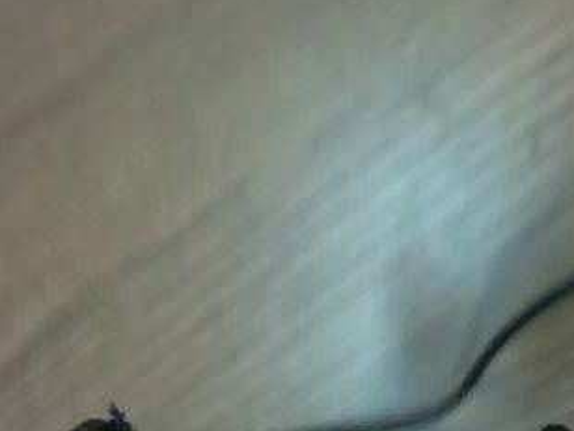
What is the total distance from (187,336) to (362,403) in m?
0.082

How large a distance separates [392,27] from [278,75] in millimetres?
52

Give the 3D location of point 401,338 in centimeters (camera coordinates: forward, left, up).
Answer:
(23.9, -4.6, -4.9)

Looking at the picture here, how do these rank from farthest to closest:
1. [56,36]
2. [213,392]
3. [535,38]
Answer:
[56,36], [213,392], [535,38]

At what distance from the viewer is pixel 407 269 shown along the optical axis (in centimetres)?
23.9

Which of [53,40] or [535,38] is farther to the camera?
[53,40]

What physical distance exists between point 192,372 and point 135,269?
0.053 metres

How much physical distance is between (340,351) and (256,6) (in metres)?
0.152

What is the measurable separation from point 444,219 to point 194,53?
0.132m

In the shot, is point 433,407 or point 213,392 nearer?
point 433,407

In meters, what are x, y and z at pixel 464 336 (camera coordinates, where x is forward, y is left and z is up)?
(0.231, -0.070, -0.047)

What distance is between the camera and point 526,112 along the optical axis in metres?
0.227

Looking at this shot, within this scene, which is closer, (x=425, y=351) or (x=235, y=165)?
(x=425, y=351)

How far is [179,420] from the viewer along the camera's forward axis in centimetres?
26.9

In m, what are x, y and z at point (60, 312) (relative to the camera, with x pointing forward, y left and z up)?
(0.291, 0.106, -0.046)

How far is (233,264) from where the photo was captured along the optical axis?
0.264 metres

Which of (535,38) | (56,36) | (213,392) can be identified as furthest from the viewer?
(56,36)

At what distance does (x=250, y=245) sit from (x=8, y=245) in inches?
4.95

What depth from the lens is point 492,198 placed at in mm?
230

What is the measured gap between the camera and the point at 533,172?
0.739 ft

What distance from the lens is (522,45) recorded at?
0.229 m

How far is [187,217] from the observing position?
0.272 meters

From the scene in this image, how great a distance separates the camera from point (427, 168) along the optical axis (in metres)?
0.238
